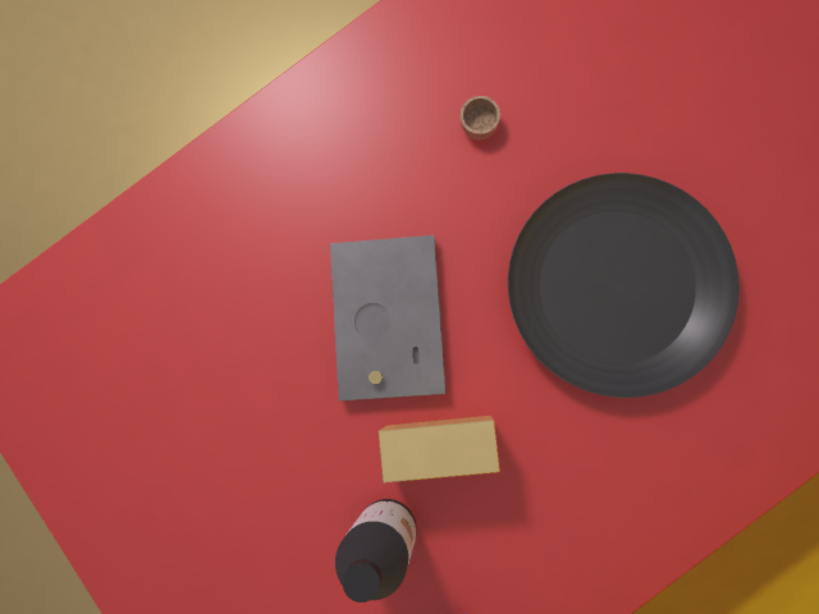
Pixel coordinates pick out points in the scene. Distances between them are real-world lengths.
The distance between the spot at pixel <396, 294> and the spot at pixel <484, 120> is 22.2 centimetres.
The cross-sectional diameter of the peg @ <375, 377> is 1.4 centimetres.
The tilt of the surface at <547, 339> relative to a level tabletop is 31 deg.
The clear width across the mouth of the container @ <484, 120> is 3.7 centimetres.
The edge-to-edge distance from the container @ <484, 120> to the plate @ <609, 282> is 9.8 centimetres.
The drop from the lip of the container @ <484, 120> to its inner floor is 2.1 centimetres.
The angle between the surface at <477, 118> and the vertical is 90 deg.
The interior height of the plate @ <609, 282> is 2.4 centimetres.
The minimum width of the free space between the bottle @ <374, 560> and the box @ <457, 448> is 2.9 centimetres.
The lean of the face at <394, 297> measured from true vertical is 90 deg.
